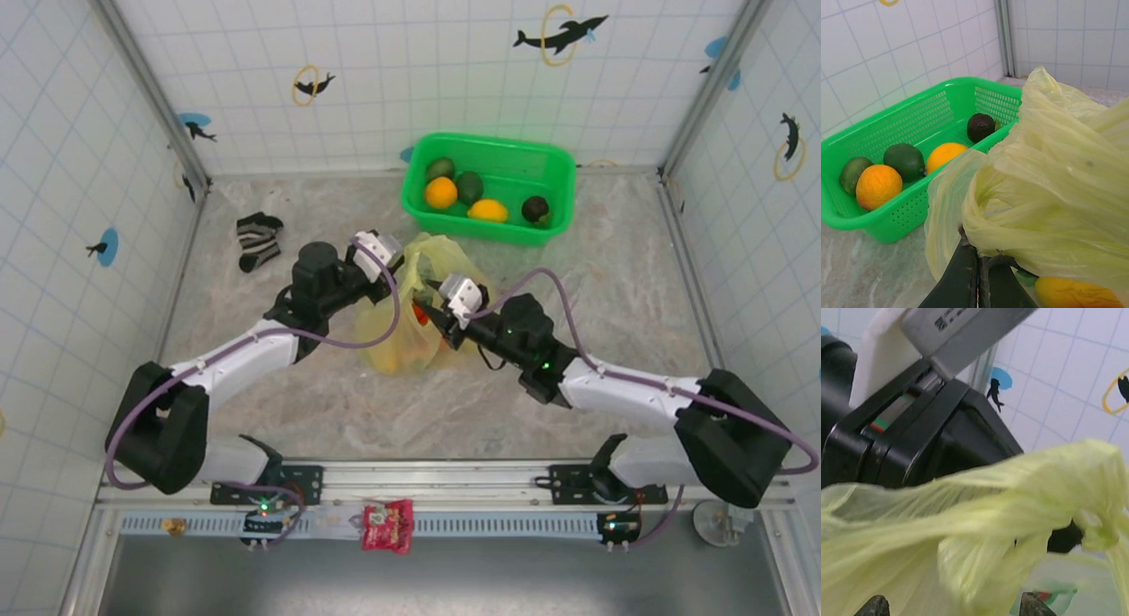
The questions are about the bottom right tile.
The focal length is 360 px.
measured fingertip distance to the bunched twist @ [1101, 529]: 0.080 m.
